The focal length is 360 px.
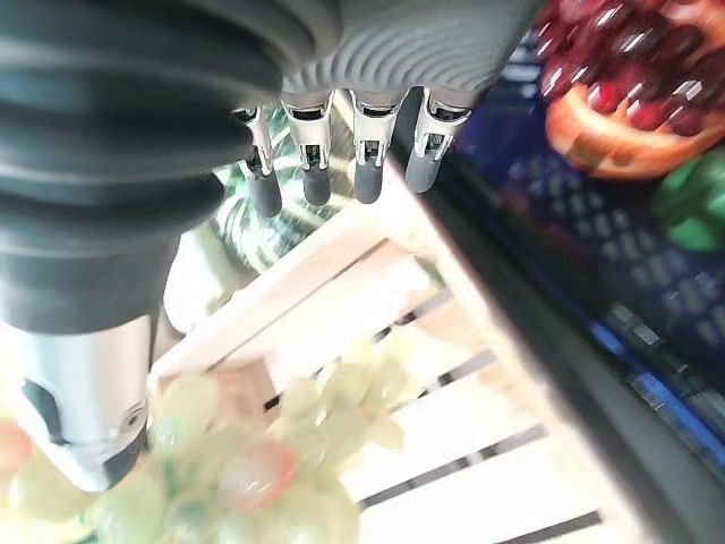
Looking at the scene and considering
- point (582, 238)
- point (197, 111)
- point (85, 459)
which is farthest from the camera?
point (582, 238)

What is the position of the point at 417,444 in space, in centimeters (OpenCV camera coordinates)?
(7.3, 15.7, 35.5)

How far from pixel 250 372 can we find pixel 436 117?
0.394 meters

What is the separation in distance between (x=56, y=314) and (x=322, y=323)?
1.231 feet

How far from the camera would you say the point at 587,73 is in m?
0.205

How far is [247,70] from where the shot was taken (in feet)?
0.161

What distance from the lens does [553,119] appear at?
0.305m

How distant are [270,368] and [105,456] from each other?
0.385 meters

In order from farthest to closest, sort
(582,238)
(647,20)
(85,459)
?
1. (582,238)
2. (647,20)
3. (85,459)

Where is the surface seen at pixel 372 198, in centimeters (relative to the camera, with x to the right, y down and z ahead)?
(1.4, -4.3, 17.6)

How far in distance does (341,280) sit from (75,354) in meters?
0.303

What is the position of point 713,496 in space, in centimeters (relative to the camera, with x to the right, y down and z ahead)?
(21.8, 12.4, 20.5)

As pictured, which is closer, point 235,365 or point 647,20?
point 647,20

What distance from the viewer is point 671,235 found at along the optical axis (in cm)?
29.3

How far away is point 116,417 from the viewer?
65mm

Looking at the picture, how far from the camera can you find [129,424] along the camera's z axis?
6.9 centimetres

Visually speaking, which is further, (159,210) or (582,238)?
(582,238)

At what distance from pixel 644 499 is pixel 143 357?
10.29 inches

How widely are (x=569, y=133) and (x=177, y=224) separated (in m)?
0.341

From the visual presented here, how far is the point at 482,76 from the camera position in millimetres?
82

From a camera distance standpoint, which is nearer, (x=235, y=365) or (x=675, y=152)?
(x=675, y=152)

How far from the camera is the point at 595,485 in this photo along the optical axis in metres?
0.195

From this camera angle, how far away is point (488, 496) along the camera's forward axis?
0.317 metres
